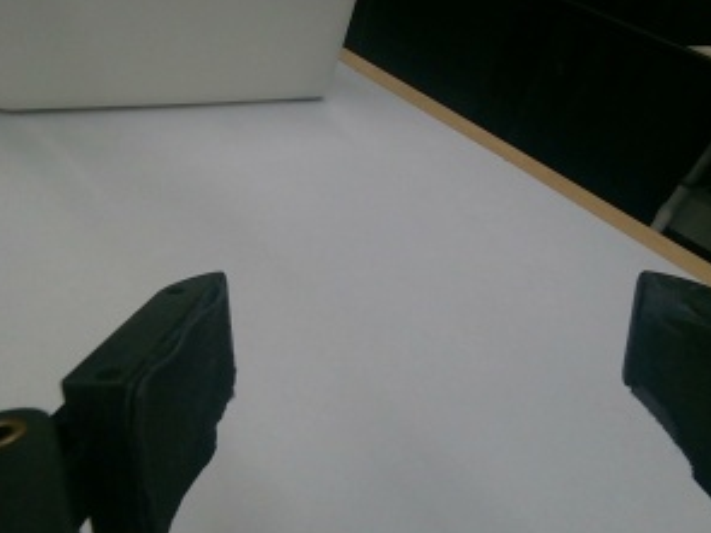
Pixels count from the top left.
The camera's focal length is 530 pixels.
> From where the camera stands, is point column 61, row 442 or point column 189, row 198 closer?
Point column 61, row 442
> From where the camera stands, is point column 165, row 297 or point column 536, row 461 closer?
Point column 165, row 297
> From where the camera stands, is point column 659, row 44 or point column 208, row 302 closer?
Point column 208, row 302
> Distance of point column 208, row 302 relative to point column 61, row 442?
31 mm
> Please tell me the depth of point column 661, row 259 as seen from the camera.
402 mm
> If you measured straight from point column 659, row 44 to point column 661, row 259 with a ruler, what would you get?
829 mm
